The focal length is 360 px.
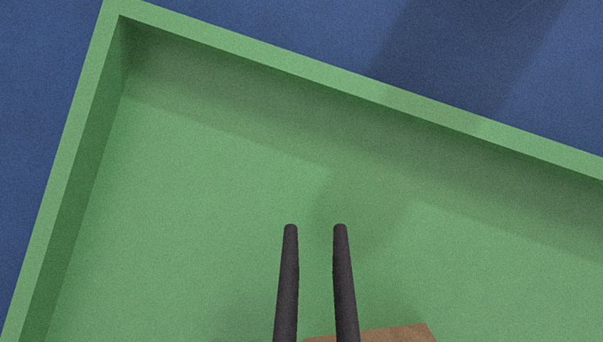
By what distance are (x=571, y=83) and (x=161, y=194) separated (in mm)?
163

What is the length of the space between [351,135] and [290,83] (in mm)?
31

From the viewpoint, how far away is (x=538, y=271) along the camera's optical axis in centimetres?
13.6

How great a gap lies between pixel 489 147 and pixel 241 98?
9.4 cm

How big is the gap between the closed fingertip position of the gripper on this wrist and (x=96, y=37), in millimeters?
105

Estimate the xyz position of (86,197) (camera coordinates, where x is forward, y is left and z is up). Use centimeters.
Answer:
(14.3, 8.6, -1.1)

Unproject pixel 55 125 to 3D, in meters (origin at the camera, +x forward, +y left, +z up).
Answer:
(0.148, 0.101, 0.019)

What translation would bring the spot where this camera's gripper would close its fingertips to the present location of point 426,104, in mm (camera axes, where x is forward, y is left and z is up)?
(10, -37, 47)

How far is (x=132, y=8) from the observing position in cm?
12.4

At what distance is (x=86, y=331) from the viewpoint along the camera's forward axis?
0.148 meters

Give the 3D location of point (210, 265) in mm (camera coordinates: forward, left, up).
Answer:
(143, 36, -38)

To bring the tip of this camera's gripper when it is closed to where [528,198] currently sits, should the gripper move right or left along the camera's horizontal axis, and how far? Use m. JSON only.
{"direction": "right", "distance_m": 0.081}

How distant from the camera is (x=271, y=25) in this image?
141mm

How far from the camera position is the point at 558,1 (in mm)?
134

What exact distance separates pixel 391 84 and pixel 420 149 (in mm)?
27

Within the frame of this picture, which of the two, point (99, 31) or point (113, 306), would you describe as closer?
point (99, 31)

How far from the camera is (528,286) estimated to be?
0.136 m

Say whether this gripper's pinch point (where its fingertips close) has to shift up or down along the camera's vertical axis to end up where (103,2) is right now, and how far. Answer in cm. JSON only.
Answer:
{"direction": "up", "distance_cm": 8.3}

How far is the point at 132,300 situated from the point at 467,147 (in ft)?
0.477

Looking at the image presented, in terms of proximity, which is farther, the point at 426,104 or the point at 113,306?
the point at 113,306

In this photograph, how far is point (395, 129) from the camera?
13.7 cm

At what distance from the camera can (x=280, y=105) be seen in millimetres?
139

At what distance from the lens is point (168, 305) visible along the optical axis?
14.5cm

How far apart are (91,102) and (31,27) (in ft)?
0.175
